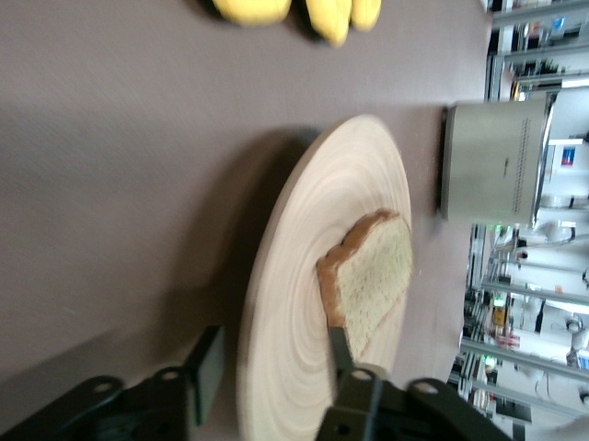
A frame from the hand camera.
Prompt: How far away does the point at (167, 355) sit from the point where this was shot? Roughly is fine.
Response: 192 millimetres.

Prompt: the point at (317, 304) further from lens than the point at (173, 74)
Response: Yes.

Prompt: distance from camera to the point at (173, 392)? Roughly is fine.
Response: 106 millimetres.

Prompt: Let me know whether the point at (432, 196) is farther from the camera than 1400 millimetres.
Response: No.

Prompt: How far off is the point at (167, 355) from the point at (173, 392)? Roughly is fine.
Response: 95 millimetres.

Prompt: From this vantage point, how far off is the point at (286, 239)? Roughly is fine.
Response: 192 millimetres.

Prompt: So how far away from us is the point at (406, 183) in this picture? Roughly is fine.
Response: 366 millimetres.

